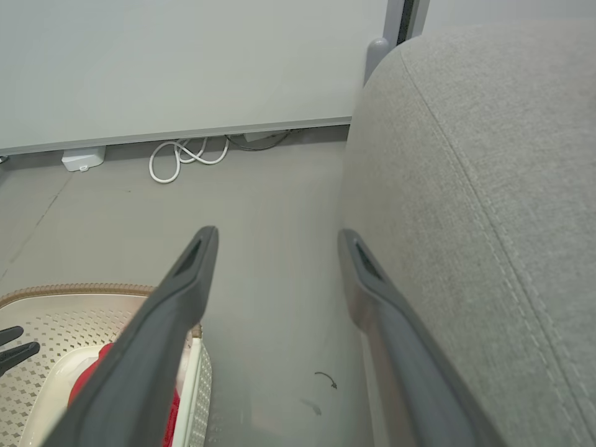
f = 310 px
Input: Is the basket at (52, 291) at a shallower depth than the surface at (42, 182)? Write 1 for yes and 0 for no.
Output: 1
